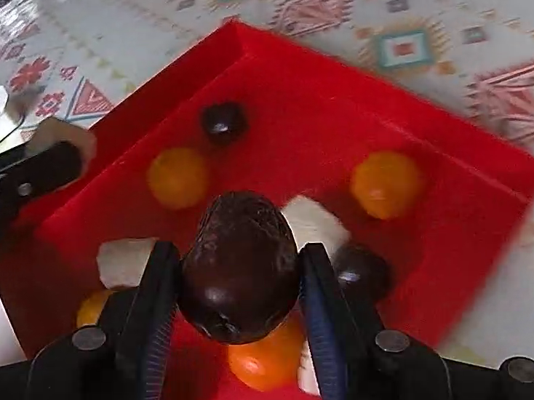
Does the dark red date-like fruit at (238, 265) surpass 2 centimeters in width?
Yes.
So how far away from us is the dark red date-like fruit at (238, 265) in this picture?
10.8 centimeters or so.
